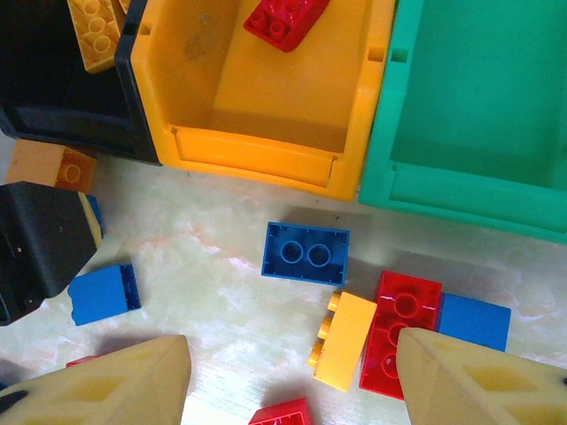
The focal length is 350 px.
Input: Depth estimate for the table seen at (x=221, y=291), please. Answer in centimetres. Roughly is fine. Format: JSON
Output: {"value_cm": 23}
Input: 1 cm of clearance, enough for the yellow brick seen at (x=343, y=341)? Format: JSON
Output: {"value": false}
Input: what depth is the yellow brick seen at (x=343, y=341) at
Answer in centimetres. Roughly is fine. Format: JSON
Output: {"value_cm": 18}
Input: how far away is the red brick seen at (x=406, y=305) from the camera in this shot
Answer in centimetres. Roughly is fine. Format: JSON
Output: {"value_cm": 19}
